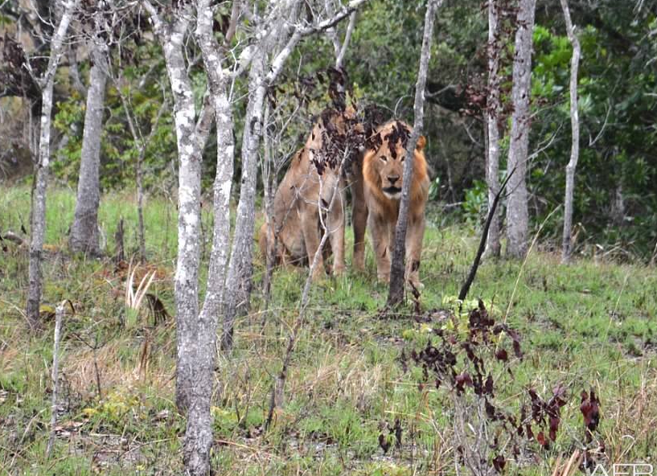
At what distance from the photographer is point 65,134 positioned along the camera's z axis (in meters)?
38.6

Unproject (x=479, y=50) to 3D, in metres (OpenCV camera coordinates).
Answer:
(2.05, -2.54, 29.38)

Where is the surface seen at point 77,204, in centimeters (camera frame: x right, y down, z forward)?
(-268, -36, 2329)

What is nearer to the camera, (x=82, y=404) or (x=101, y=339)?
(x=82, y=404)

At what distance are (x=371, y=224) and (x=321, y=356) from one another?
631cm

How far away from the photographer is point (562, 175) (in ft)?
109

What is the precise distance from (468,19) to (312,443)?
22.5 m

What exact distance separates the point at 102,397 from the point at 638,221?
64.8ft

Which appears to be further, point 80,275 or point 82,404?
point 80,275

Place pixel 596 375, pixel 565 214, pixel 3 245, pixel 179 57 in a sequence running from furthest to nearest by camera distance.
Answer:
1. pixel 565 214
2. pixel 3 245
3. pixel 596 375
4. pixel 179 57

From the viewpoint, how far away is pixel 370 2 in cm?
3515

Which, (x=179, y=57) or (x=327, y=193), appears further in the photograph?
(x=327, y=193)

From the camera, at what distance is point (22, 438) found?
40.6 ft

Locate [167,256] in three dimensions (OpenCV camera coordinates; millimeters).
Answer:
(-1745, 196, 23617)

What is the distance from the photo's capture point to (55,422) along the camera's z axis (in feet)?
41.0

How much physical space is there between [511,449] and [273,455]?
1526 mm

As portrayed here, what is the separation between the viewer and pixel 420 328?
16.9m

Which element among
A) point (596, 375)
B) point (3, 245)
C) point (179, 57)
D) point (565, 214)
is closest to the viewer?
point (179, 57)

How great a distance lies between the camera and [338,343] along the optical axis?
57.6ft

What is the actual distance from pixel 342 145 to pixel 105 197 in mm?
18409

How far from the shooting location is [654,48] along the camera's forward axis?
102 ft

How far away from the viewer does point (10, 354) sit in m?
16.1

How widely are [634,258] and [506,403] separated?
13994 mm
